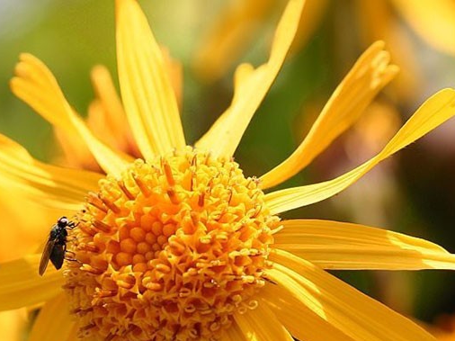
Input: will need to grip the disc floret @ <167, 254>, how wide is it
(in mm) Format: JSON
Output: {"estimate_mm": 19}
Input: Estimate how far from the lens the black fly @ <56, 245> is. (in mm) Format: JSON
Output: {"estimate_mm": 146}
